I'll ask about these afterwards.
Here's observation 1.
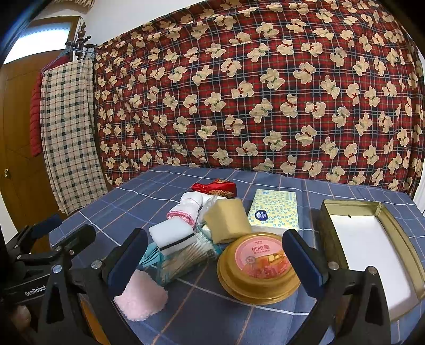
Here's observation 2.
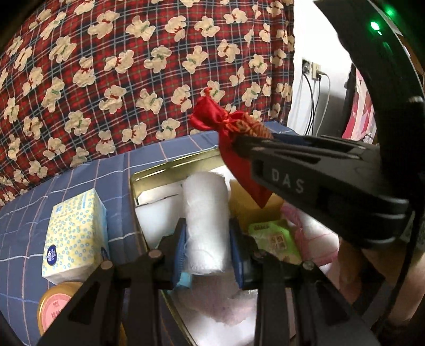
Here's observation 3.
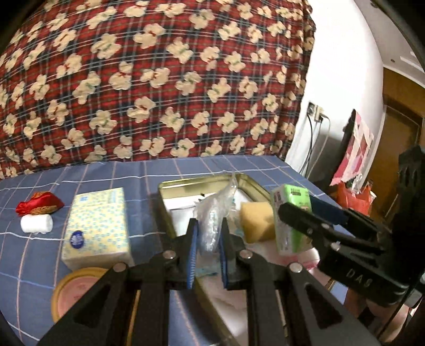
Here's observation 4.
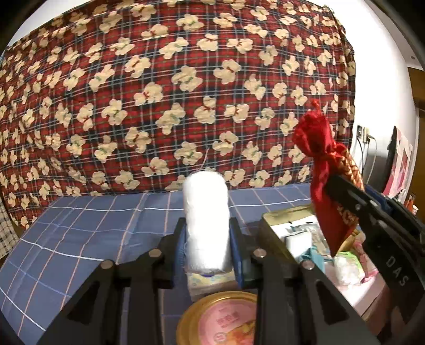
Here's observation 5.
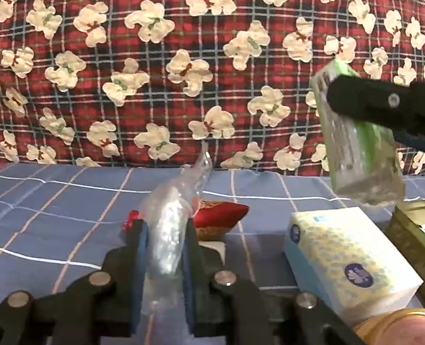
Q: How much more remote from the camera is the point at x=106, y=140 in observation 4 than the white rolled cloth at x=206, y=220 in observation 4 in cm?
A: Roughly 27.0 cm.
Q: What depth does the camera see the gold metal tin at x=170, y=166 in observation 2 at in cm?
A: About 25.8 cm from the camera.
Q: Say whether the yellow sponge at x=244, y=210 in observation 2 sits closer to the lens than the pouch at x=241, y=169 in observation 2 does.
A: No
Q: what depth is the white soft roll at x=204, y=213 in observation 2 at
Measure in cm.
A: Close to 11.0 cm.
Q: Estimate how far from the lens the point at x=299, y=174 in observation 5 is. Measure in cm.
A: Roughly 51.1 cm.
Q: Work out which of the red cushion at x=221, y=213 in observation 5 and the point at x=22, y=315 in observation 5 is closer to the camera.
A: Looks like the point at x=22, y=315 in observation 5.
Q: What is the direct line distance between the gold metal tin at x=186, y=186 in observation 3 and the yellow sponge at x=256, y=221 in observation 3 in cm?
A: roughly 14.7 cm
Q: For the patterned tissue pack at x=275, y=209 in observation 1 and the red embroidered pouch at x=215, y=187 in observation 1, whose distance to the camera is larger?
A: The red embroidered pouch, by depth.
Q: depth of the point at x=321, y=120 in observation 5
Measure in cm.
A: 12.4 cm, roughly.
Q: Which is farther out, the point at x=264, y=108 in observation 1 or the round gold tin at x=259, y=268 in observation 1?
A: The point at x=264, y=108 in observation 1 is farther.
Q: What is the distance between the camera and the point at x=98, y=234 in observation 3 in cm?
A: Approximately 15.8 cm.
